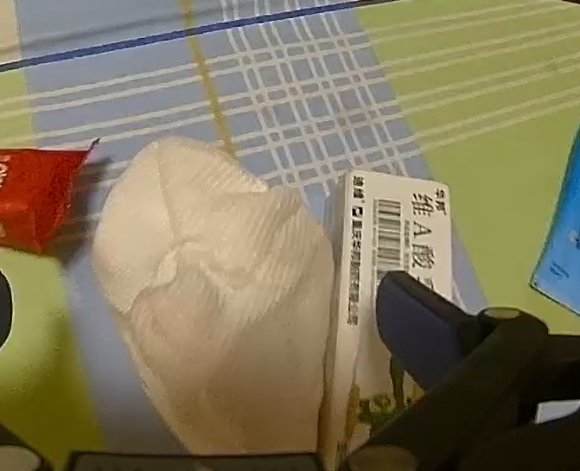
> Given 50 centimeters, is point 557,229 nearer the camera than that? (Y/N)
Y
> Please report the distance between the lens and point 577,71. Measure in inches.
approx. 11.7 inches
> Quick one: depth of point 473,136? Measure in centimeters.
approx. 26.7 centimeters
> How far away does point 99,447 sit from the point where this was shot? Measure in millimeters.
approx. 193 millimeters
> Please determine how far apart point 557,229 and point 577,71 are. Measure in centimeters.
approx. 9.5 centimeters
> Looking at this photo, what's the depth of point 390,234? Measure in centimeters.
approx. 21.1 centimeters
